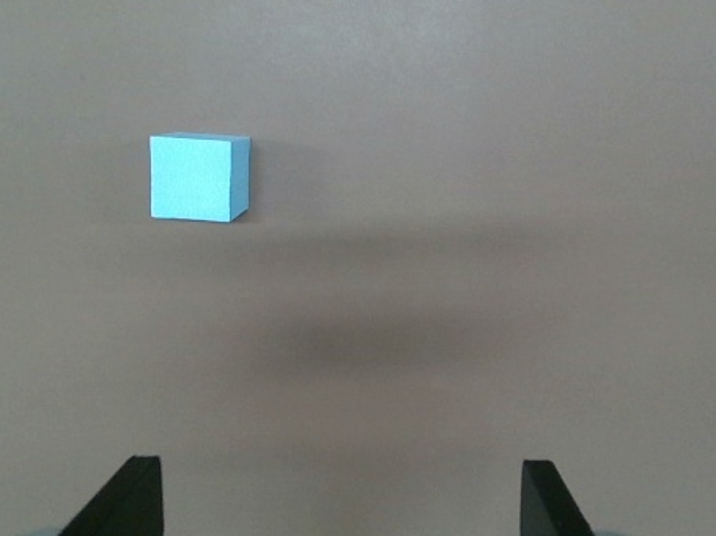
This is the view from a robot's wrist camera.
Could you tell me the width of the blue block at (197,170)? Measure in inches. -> 2.9 inches or so.
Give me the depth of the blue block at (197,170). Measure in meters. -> It's roughly 0.447 meters from the lens.
